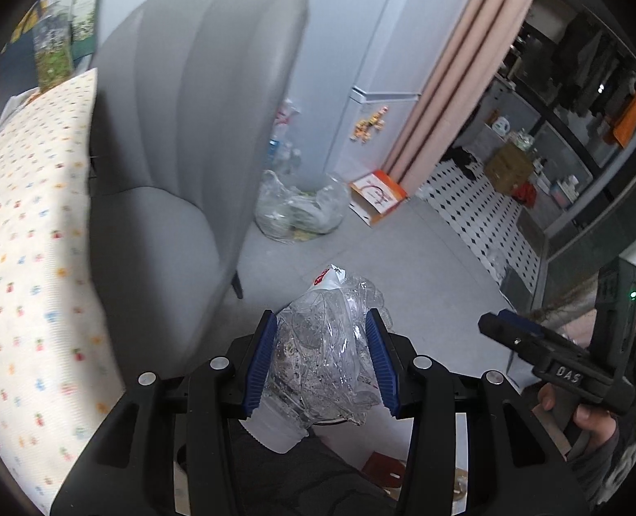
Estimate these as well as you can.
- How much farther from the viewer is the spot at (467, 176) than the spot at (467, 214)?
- 308 mm
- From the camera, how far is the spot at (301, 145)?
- 1004 mm
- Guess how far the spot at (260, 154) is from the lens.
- 289 mm
